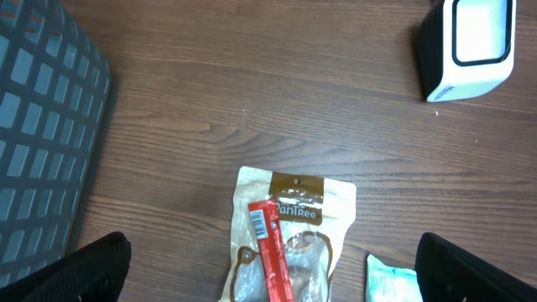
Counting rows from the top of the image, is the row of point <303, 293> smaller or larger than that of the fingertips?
Larger

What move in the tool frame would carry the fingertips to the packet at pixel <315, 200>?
5.8cm to the right, then 13.2cm down, then 21.0cm forward

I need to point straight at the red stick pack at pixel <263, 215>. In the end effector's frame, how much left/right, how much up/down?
0.7cm to the left, then 13.8cm down

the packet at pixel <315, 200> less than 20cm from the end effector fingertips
No

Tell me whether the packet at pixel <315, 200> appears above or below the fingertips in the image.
Above

